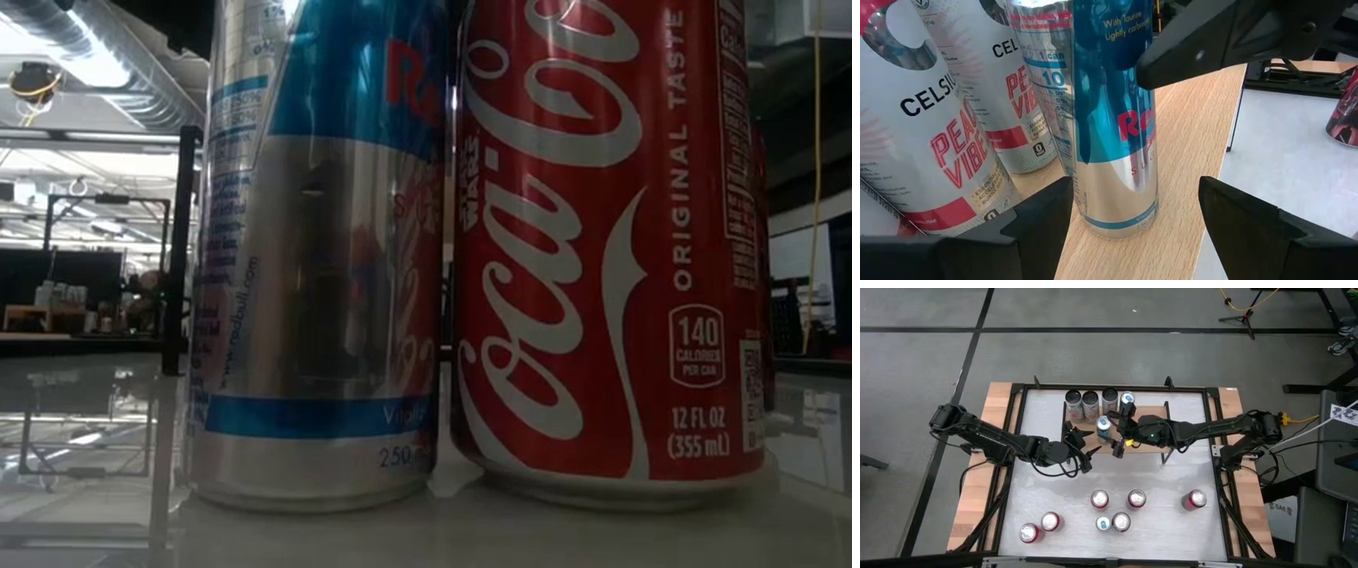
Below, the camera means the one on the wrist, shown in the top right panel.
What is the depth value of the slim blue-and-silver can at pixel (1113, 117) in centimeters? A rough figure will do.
about 10 centimetres
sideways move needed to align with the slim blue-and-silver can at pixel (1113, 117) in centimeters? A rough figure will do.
1 centimetre left
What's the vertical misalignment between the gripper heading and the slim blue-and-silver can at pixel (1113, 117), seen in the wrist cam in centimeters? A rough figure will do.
3 centimetres up
